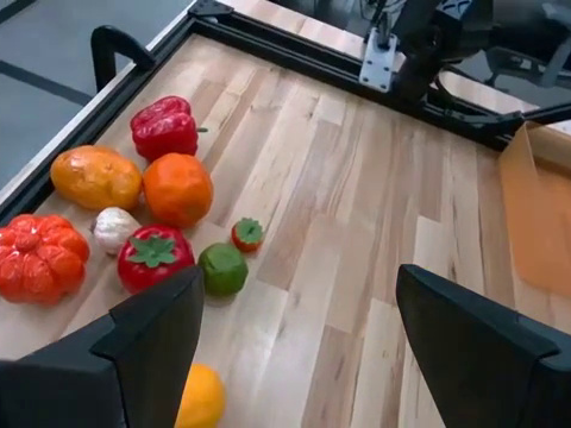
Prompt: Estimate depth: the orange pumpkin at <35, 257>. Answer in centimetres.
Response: 30.3 centimetres

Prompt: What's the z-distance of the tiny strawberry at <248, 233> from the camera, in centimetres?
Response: 40.3 centimetres

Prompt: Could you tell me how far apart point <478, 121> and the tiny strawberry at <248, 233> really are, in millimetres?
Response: 448 millimetres

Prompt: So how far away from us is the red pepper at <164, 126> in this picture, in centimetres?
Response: 41.7 centimetres

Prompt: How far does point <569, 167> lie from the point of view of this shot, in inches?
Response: 24.8 inches

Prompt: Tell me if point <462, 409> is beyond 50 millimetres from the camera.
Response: yep

